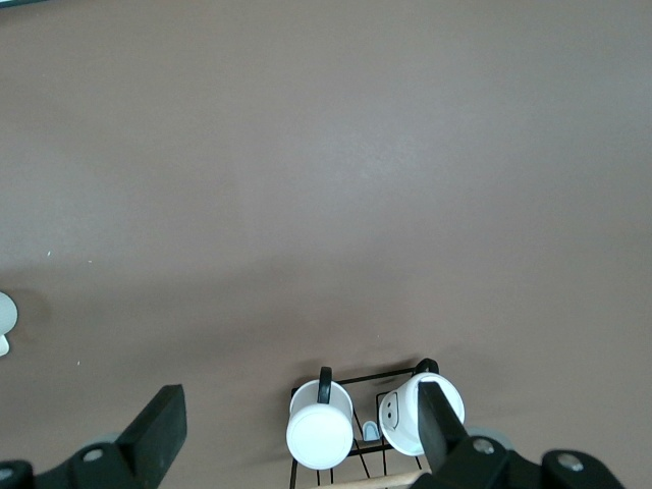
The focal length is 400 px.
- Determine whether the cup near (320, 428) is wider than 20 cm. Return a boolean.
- false
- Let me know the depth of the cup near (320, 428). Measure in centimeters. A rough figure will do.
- 52 cm
